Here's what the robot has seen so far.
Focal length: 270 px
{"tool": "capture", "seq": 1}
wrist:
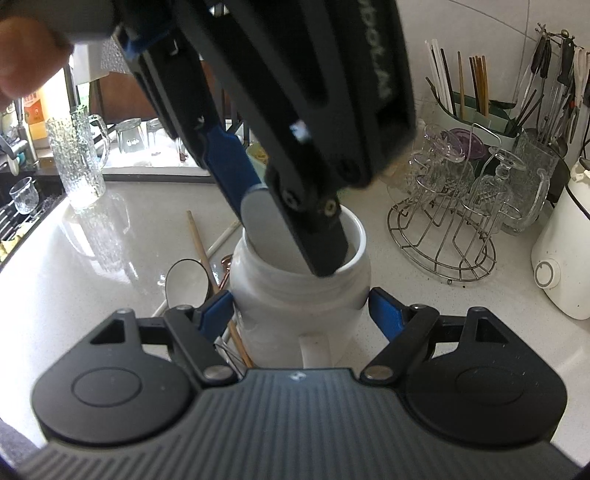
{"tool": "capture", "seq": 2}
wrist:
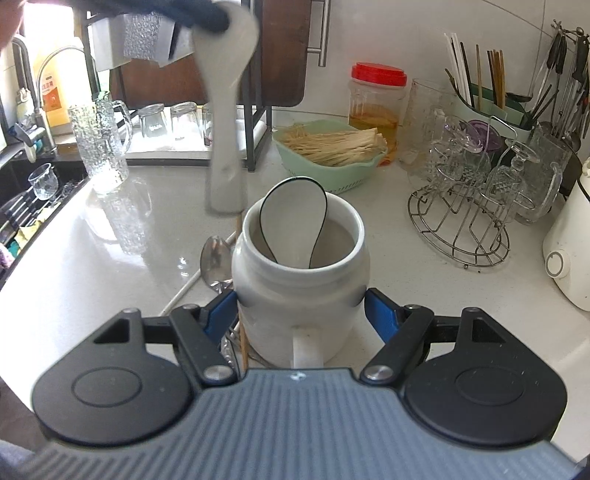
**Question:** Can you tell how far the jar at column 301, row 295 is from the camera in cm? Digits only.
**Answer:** 11.7

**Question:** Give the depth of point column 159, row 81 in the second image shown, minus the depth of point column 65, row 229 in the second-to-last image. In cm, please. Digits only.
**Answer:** 10.0

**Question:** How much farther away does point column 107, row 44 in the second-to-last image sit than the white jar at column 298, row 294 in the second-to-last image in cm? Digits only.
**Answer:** 15.3

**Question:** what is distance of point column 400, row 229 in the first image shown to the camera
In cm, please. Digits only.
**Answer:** 34.1

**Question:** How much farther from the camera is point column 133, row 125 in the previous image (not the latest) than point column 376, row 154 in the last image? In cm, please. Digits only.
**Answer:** 7.1

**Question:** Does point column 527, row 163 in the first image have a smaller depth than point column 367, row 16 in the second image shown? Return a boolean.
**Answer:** True

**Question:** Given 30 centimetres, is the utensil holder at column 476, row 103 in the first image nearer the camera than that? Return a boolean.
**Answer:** False

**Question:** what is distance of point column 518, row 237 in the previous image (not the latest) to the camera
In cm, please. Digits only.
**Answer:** 35.3

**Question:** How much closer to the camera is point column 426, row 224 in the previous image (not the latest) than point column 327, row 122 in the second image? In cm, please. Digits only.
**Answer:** 6.7

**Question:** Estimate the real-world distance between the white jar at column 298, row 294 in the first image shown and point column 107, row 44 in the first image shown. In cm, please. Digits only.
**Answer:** 44.7

